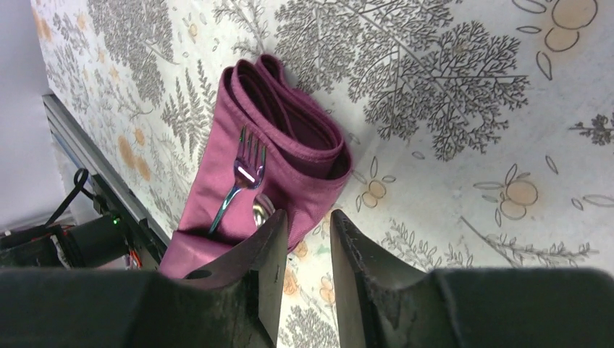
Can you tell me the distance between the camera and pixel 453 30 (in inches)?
4.44

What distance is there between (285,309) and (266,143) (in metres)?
0.149

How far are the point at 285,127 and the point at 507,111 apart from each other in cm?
9.5

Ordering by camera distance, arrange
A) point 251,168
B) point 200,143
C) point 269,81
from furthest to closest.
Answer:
1. point 200,143
2. point 251,168
3. point 269,81

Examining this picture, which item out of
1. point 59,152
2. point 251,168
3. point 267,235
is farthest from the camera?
point 59,152

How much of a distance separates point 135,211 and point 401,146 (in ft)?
1.274

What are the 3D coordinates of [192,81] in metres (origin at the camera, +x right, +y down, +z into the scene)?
(-0.087, -0.071, 0.230)

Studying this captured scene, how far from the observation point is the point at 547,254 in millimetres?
116

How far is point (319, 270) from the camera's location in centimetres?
20.5

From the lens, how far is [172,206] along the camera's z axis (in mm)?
325

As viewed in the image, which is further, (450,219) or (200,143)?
(200,143)

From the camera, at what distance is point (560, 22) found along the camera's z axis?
0.309ft

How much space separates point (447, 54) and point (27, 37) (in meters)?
0.623

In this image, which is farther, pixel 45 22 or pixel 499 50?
pixel 45 22

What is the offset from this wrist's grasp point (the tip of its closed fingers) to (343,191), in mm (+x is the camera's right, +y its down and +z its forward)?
(19, -11, 21)

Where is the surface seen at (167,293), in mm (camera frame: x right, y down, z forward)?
(-16, 13, 34)

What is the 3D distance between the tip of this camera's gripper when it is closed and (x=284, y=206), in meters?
0.032

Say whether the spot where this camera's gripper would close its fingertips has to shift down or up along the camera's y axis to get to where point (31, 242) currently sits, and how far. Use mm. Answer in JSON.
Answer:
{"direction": "down", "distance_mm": 53}

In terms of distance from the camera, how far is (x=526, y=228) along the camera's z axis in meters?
0.118

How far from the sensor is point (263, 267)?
0.081 metres

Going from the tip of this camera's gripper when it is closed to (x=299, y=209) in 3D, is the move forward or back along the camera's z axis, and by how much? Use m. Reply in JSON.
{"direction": "forward", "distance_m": 0.020}

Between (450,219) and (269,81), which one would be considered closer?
(450,219)

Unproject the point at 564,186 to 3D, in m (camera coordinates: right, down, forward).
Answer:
(0.087, 0.003, 0.106)

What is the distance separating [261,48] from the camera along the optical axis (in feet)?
0.577

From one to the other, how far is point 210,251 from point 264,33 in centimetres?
16.4

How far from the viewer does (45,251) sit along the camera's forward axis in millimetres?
349

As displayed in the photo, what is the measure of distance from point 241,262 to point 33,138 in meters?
0.700
